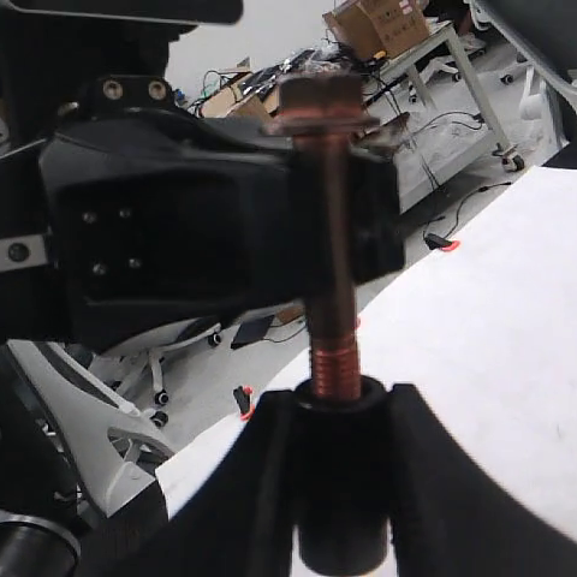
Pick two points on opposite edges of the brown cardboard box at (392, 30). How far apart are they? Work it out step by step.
Real size ~ 39.5 cm
Endpoints: (331, 30), (428, 30)
Apparent size = 428 - 331 = 97 px
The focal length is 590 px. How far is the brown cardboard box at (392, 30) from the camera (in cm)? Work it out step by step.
Distance = focal length * real size / apparent size = 590 * 39.5 / 97 = 240.3 cm
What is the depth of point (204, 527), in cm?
7.6
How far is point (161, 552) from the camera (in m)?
0.071
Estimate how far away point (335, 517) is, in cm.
10.3
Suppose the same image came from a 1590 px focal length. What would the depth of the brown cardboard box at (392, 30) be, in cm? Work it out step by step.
Distance = focal length * real size / apparent size = 1590 * 39.5 / 97 = 647.5 cm
